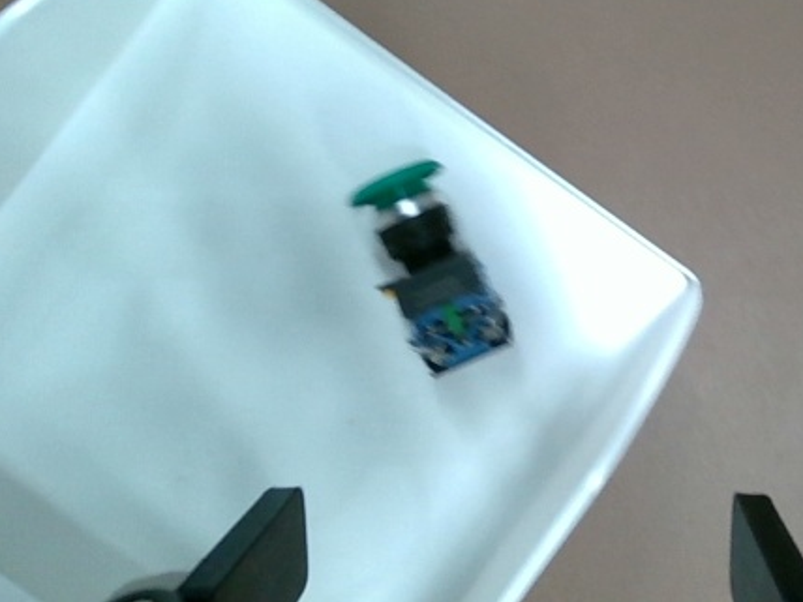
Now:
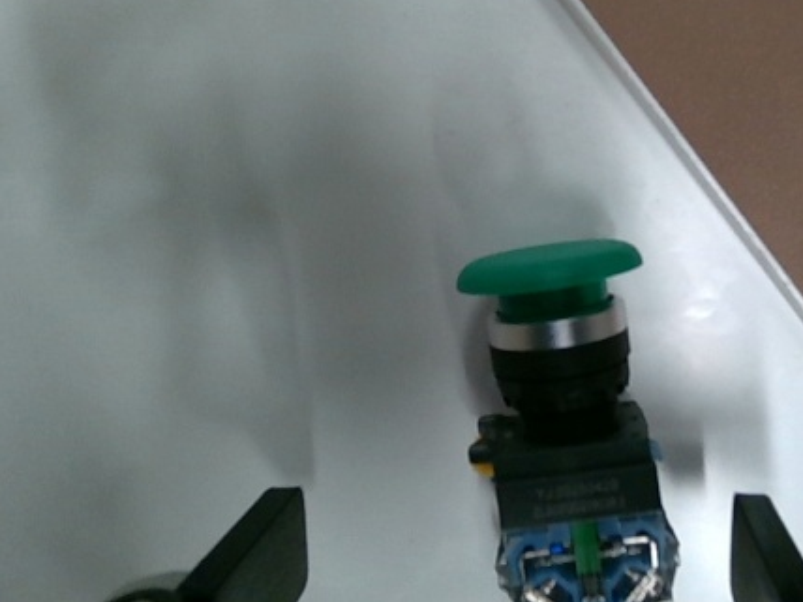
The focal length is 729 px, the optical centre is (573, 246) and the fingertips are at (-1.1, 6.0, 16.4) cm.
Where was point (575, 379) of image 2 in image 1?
[421, 232]
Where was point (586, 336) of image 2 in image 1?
[421, 210]
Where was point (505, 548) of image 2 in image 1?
[410, 330]
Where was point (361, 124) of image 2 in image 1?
[280, 144]
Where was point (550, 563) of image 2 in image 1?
[436, 332]
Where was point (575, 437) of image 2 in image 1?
[429, 263]
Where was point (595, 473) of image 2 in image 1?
[445, 278]
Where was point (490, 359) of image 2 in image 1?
[379, 238]
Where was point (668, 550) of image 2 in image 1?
[497, 307]
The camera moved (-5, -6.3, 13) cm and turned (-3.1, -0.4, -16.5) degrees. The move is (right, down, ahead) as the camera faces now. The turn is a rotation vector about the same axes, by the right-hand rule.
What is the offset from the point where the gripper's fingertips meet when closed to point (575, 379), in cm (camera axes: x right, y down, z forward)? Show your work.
Match in image 1: (421, 232)
Lens distortion: small
With the camera's turn undone = (421, 232) rotated by (3.1, 0.4, 16.5) degrees = (442, 151)
Disparity in y = 151 − 379 = -228 px
Pixels from centre = 151 − 246 = -95 px
Depth = (focal length × move down − pixels from centre × move ahead) ÷ disparity = (729 × (-6.3) − (-95) × 13) ÷ (-228) = (-4592.7 − (-1235)) ÷ (-228) = -3357.7 ÷ (-228) = 14.7 cm
Right of the camera = (x − centre x) × depth ÷ focal length = (575 − 573) × 14.7 ÷ 729 = 0.0 cm
Down from the camera = (y − centre y) × depth ÷ focal length = (379 − 246) × 14.7 ÷ 729 = 2.7 cm
From the fingertips = (right, down, depth) − fingertips = (0.0, 2.7, 14.7) − (-1.1, 6.0, 16.4) = (1.1, -3.3, -1.7) cm
Between the fingers? no
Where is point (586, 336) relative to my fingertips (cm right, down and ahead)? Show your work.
Match in image 1: (421, 210)
Lens distortion: small
With the camera's turn undone = (421, 210) rotated by (3.1, 0.4, 16.5) degrees = (448, 130)
Disparity in y = 130 − 336 = -206 px
Pixels from centre = 130 − 246 = -116 px
Depth = (focal length × move down − pixels from centre × move ahead) ÷ disparity = (729 × (-6.3) − (-116) × 13) ÷ (-206) = (-4592.7 − (-1508)) ÷ (-206) = -3084.7 ÷ (-206) = 15.0 cm
Right of the camera = (x − centre x) × depth ÷ focal length = (586 − 573) × 15.0 ÷ 729 = 0.3 cm
Down from the camera = (y − centre y) × depth ÷ focal length = (336 − 246) × 15.0 ÷ 729 = 1.9 cm
From the fingertips = (right, down, depth) − fingertips = (0.3, 1.9, 15.0) − (-1.1, 6.0, 16.4) = (1.4, -4.1, -1.4) cm
Between the fingers? no
